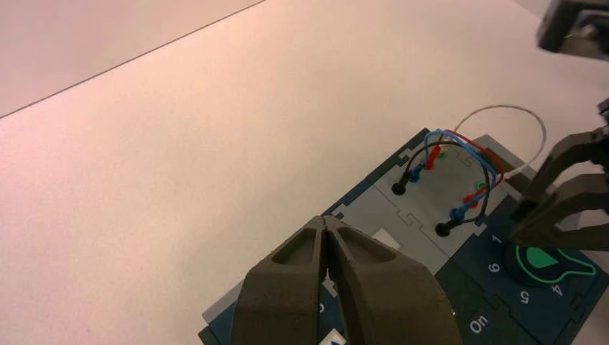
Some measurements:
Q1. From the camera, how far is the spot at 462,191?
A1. approx. 326 mm

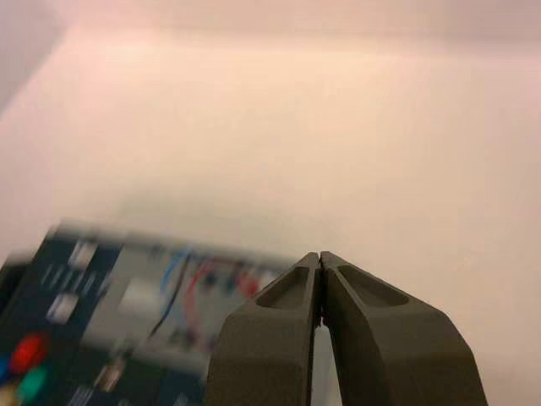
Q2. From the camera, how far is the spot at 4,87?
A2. approx. 643 mm

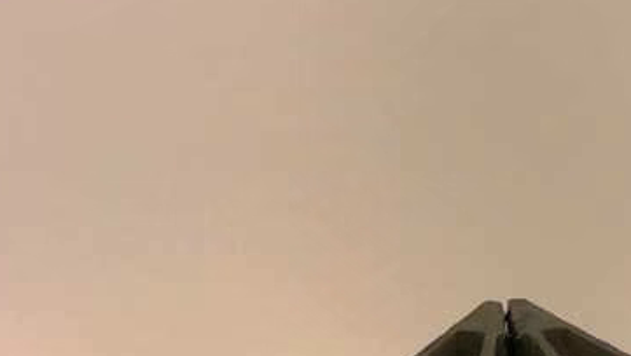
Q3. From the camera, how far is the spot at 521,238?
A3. approx. 515 mm

